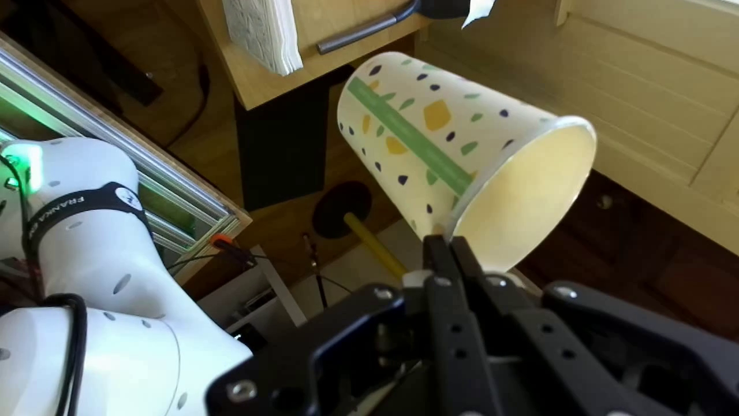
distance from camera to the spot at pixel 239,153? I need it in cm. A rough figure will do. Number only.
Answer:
166
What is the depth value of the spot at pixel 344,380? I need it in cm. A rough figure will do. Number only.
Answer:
11
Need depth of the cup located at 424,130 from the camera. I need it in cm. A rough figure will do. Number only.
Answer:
18
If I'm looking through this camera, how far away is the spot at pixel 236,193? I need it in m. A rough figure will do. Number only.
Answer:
1.76
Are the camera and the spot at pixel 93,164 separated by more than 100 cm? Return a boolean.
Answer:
false
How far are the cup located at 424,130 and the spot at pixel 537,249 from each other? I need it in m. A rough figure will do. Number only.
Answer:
1.99
